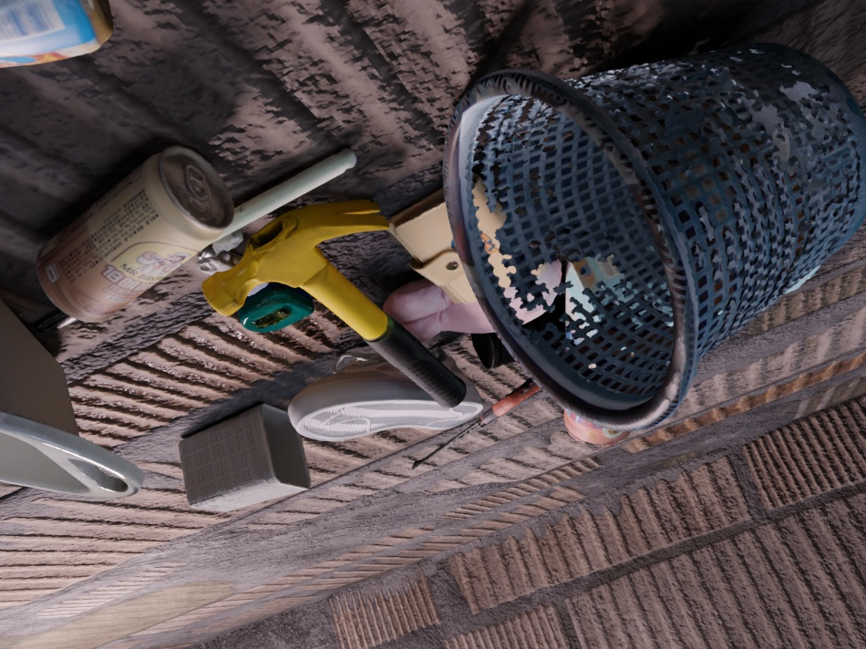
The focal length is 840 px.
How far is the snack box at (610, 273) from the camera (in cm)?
65.6
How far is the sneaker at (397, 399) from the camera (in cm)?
81.8
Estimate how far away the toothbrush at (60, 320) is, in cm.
58.3
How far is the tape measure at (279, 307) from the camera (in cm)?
67.3
